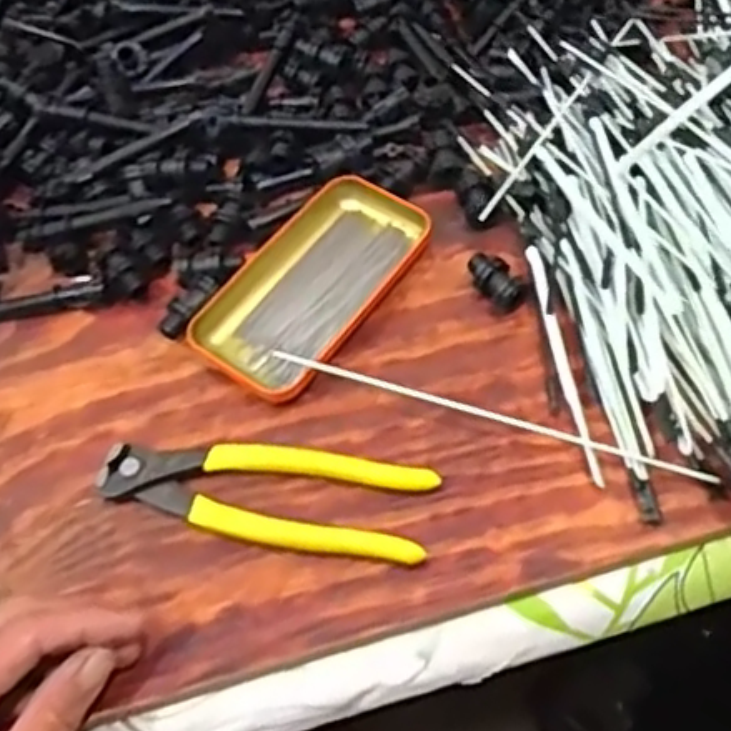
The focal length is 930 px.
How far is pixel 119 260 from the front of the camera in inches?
22.93

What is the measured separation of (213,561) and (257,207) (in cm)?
22.3

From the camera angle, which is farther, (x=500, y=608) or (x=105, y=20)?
(x=105, y=20)

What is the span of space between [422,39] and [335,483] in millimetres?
321

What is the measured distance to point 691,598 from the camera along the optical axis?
1.550 feet

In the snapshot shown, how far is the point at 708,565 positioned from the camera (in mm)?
470

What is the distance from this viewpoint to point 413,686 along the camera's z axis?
0.48m

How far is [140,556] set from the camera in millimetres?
502

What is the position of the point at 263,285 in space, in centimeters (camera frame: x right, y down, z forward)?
(-5.8, -5.0, 56.6)

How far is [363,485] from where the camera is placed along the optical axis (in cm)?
50.0

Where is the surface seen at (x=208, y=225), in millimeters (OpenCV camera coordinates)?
(-95, -89, 589)

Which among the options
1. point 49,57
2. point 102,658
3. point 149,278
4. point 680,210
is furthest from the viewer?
point 49,57

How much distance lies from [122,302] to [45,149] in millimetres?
135

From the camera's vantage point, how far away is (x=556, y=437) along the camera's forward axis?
0.49 meters

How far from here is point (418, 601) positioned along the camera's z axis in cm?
46.7

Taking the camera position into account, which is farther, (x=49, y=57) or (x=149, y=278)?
(x=49, y=57)

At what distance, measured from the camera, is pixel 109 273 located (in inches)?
22.40

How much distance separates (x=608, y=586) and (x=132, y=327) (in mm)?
306

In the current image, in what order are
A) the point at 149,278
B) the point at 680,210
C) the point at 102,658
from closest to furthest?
the point at 102,658, the point at 680,210, the point at 149,278

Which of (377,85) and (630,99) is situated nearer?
(630,99)

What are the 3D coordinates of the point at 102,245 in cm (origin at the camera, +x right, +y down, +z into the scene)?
(-15.9, -7.7, 59.6)

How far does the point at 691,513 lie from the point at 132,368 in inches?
12.45

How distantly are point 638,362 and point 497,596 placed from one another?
5.20 inches
